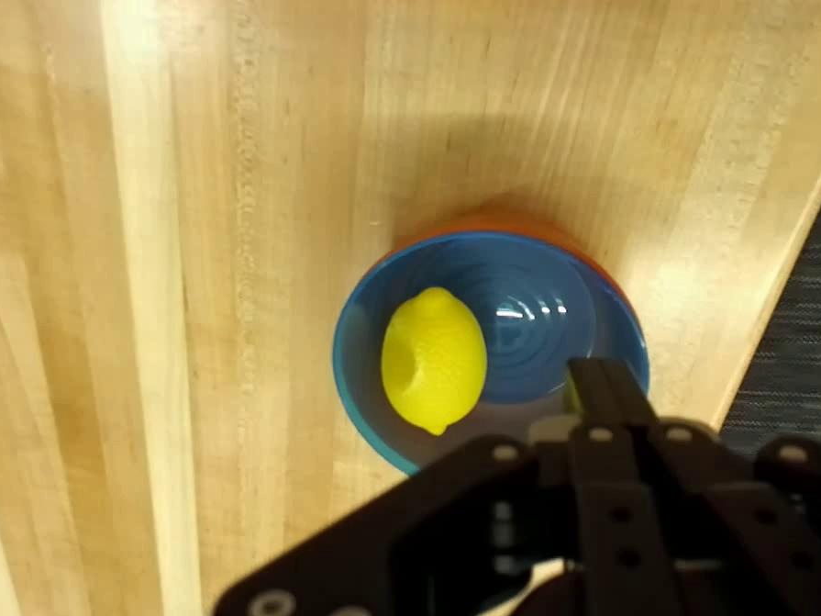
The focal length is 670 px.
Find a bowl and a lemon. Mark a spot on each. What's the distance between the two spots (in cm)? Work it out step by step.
Bowl: pixel (526, 313), depth ≈ 28.9 cm
Lemon: pixel (434, 361), depth ≈ 25.9 cm
Gap across the image ≈ 4.2 cm
Depth gap = 28.9 − 25.9 = 3.0 cm
Total distance = √(gap across the image² + depth gap²) = √(4.2² + 3.0²) = 5.2 cm
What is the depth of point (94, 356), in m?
0.350
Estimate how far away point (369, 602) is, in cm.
8.6
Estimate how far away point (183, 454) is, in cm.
37.5
